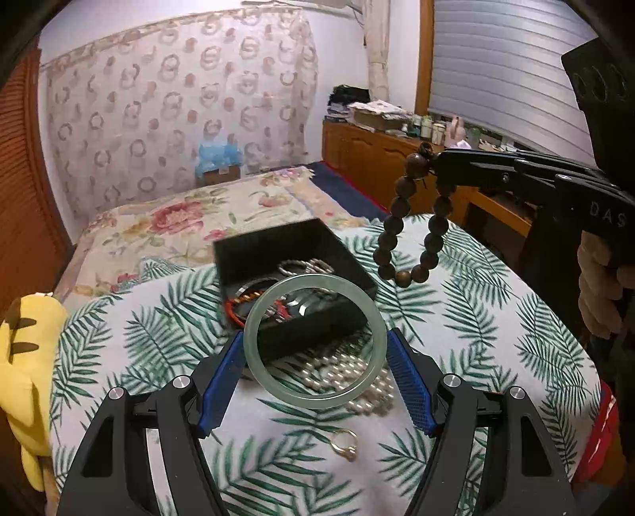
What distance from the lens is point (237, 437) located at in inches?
6.01

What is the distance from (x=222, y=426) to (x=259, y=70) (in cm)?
216.6

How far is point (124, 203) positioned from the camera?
1.479 metres

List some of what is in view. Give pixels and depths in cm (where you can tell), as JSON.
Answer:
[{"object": "leaf-print cloth", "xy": [477, 318], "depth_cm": 25.0}, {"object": "pale green jade bangle", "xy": [254, 349]}, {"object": "open black box", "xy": [278, 243], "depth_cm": 28.0}, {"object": "gold ring", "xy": [343, 443]}, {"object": "wooden cabinet", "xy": [376, 155], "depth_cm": 158.5}, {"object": "yellow plush toy", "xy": [24, 358]}]

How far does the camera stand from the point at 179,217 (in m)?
0.963

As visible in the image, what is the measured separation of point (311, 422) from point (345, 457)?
4.1 cm

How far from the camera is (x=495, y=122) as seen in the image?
107.8cm

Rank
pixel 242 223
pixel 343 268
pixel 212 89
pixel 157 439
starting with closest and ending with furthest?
pixel 157 439 < pixel 343 268 < pixel 242 223 < pixel 212 89

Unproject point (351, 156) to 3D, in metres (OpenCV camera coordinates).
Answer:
(0.276, -0.928, 1.834)

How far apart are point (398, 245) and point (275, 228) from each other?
0.188m

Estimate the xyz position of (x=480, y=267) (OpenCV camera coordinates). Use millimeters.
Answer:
(257, -5, 323)

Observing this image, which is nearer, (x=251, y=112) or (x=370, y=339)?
(x=370, y=339)

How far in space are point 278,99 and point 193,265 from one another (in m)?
1.690

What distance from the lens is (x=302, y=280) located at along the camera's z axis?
0.431ft

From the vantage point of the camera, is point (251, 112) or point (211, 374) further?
point (251, 112)

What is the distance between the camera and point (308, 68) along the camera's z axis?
156.2 cm

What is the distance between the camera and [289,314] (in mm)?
233

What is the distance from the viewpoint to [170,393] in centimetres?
6.5
